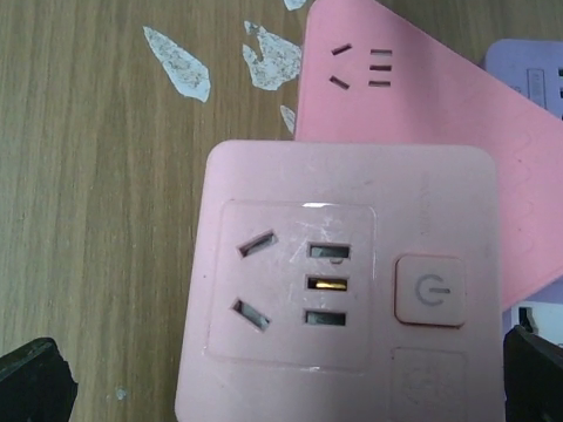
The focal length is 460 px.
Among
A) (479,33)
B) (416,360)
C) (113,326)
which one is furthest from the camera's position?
(479,33)

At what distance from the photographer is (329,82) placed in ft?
0.534

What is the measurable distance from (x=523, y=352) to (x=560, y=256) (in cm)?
7.0

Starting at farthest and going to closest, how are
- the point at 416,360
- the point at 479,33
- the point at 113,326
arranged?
the point at 479,33
the point at 113,326
the point at 416,360

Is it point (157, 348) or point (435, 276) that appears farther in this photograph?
point (157, 348)

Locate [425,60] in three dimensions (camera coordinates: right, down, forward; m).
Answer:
(0.051, -0.053, 0.161)

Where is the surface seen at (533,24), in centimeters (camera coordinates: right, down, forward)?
(13.8, -10.2, 24.7)

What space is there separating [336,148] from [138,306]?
0.100m

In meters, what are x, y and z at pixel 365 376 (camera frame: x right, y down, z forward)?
(0.015, 0.030, 0.082)

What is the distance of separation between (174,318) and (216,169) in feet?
0.274

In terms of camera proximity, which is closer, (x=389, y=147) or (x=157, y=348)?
(x=389, y=147)

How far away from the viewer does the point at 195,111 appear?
17.9cm

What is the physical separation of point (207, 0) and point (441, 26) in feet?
0.383

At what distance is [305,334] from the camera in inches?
3.36

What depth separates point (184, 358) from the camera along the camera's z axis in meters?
0.087

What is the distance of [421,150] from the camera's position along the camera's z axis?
0.300ft

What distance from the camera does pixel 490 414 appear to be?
7.8 cm

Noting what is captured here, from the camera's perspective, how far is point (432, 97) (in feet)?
0.518

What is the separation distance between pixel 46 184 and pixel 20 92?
35 mm

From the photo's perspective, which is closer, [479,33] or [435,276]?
[435,276]

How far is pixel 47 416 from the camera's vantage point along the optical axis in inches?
3.38

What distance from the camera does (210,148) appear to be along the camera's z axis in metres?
0.178

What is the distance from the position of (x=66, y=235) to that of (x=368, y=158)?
0.371 ft
